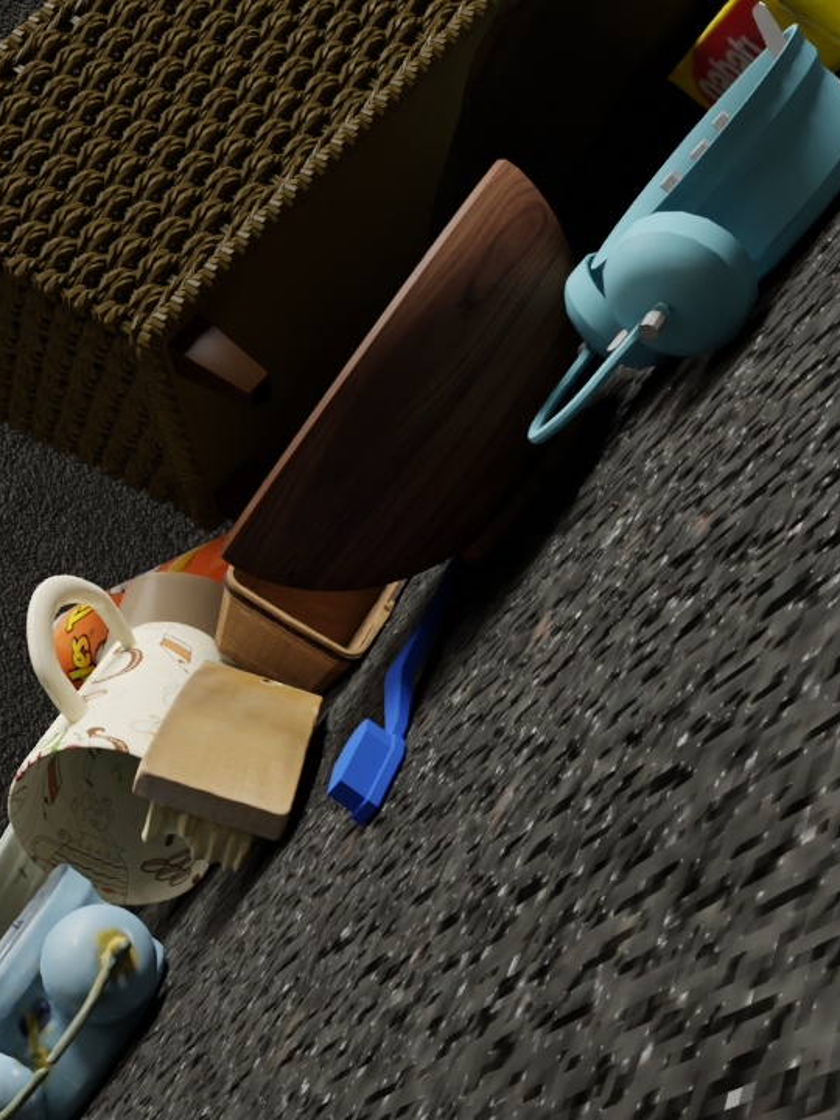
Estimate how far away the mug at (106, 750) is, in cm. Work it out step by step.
Edges: (145, 573), (145, 905)
Actual size parallel to the image plane ≈ 13.3 cm
Size in the image = 905 − 573 = 332 px
Focal length ≈ 1430 px
Depth = focal length × actual size ÷ size in the image = 1430 × 13.3 ÷ 332 = 57.3 cm
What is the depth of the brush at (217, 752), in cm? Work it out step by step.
Edges: (257, 675), (196, 858)
Actual size parallel to the image plane ≈ 6.6 cm
Size in the image = √((257 − 196)² + (858 − 675)²) = 193 px
Depth = focal length × actual size ÷ size in the image = 1430 × 6.6 ÷ 193 = 48.9 cm
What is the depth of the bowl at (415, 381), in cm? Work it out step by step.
Edges: (535, 185), (261, 579)
Actual size parallel to the image plane ≈ 14.8 cm
Size in the image = √((535 − 261)² + (579 − 185)²) = 480 px
Depth = focal length × actual size ÷ size in the image = 1430 × 14.8 ÷ 480 = 44.1 cm
